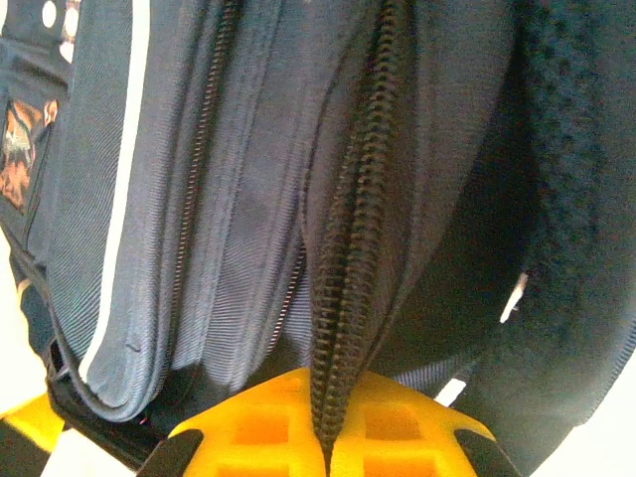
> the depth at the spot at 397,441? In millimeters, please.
Approximately 59 mm
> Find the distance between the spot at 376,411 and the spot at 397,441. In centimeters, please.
Approximately 1.1 cm
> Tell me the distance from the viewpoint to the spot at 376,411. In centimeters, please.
Approximately 6.9 cm
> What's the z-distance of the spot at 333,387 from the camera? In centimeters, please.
Approximately 6.7 cm
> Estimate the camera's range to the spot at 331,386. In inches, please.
Approximately 2.7 in
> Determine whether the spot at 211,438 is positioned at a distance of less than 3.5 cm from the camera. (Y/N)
N
